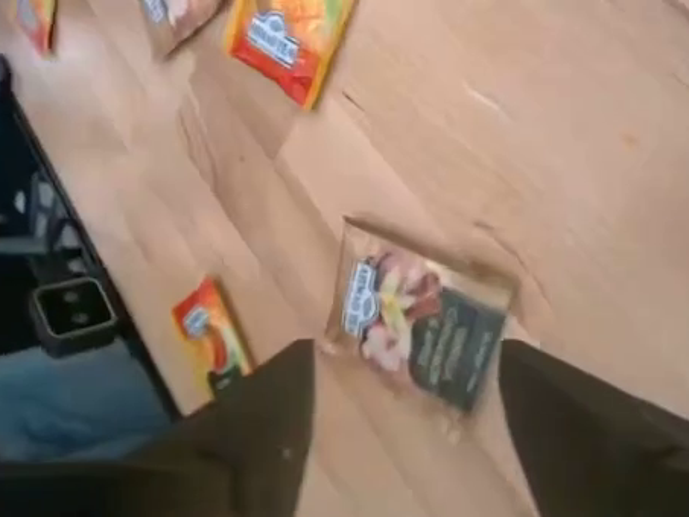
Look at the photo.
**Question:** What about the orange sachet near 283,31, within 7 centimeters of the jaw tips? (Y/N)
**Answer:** N

